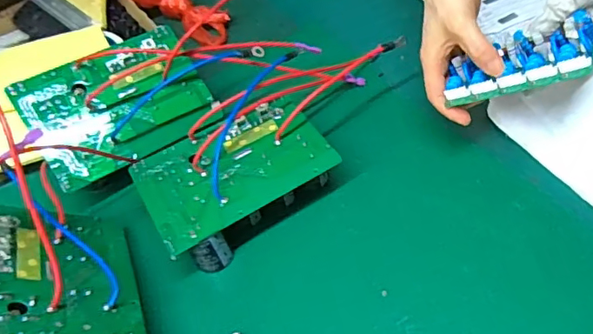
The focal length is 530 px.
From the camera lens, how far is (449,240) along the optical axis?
0.462m

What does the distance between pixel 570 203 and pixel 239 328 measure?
308 mm

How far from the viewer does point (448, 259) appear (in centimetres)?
45.0

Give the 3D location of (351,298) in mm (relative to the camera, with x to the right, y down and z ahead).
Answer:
(46, 108, 439)

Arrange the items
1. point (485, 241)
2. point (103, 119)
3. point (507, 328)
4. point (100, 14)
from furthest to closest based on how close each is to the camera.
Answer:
point (100, 14) → point (103, 119) → point (485, 241) → point (507, 328)

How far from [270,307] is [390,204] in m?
0.141

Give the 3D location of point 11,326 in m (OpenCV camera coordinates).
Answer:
(-0.180, 0.101, 0.370)

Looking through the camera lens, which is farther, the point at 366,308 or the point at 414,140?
the point at 414,140

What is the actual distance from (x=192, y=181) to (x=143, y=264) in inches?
3.31

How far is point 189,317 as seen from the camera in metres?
0.450

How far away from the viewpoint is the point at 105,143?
0.515m

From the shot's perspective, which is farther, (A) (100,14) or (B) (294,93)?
(A) (100,14)

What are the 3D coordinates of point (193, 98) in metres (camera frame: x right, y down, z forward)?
(-0.103, -0.070, 0.555)

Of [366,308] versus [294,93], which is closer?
[366,308]

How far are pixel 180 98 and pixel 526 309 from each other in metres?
0.377

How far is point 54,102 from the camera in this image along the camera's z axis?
51.8 centimetres

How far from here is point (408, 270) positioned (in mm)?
449

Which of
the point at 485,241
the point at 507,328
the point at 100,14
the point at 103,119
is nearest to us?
the point at 507,328

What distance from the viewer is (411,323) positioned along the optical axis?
1.372 ft

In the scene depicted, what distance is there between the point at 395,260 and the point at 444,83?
0.162 m

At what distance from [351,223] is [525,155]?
0.183 meters

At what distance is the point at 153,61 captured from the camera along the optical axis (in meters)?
0.549

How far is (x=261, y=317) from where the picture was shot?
442 millimetres
